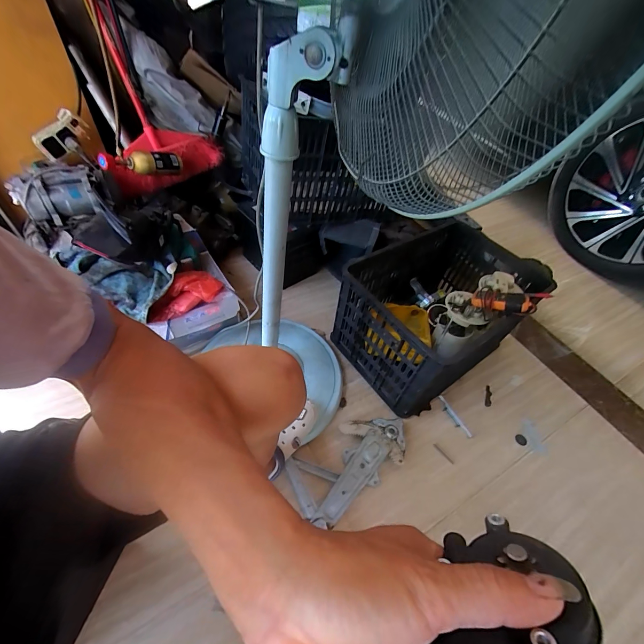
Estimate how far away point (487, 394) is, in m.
0.891
